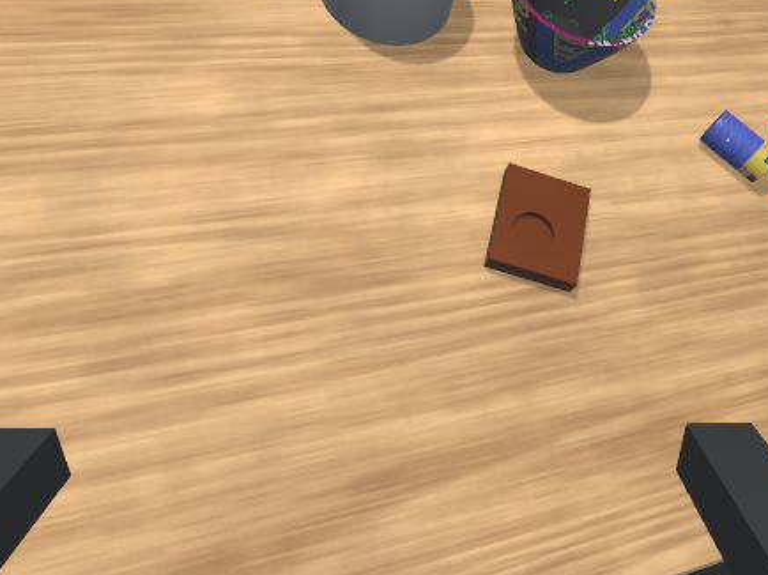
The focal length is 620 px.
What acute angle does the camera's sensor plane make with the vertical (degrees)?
66

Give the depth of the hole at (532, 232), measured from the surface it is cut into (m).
0.004

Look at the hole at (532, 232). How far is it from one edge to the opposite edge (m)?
0.029

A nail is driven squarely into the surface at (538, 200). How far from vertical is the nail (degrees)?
0

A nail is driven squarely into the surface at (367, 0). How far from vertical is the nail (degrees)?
90

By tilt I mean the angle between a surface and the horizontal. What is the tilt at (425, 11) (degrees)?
90

